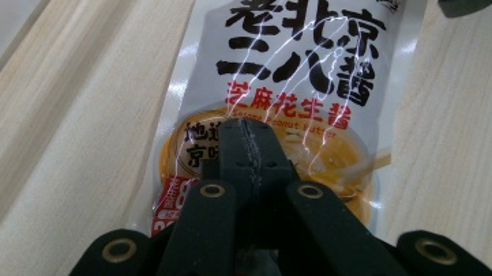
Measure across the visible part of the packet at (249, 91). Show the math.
True size ≈ 9.2 cm
Opposite edges: (173, 76), (391, 120)
Size in pixels = sqrt((391 - 173)^2 + (120 - 76)^2) = 222 px
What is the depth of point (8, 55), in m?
0.11
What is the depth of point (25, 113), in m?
0.11
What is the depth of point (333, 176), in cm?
8.6
